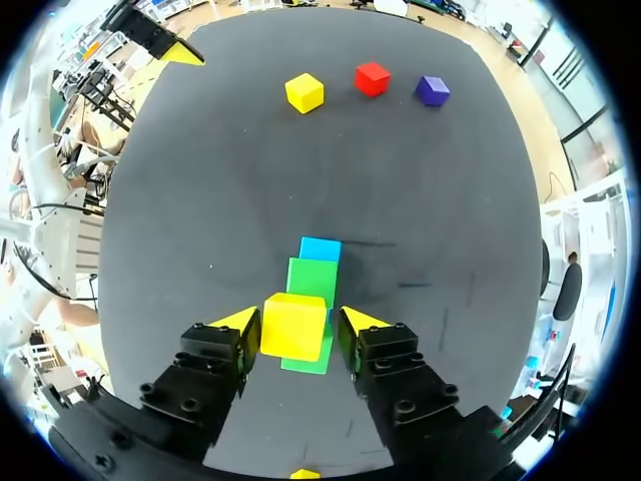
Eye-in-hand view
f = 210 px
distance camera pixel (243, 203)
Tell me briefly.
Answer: Depth: 19.9 centimeters.
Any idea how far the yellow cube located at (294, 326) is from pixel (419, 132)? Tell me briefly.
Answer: Around 23.2 centimeters, point to point.
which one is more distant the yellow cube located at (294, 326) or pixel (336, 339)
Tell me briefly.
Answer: Pixel (336, 339) lies farther out.
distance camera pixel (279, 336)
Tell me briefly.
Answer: Close to 9.6 centimeters.
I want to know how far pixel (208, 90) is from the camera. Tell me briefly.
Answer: Around 22.7 centimeters.
